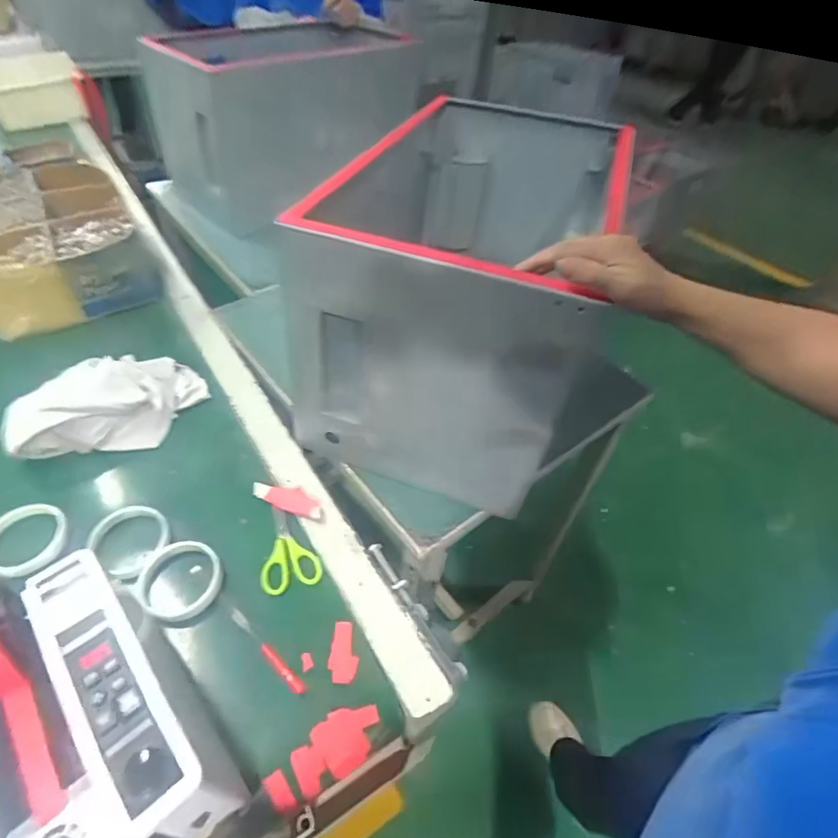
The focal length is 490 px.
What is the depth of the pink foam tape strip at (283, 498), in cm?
60.7
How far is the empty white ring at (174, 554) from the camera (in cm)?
52.9
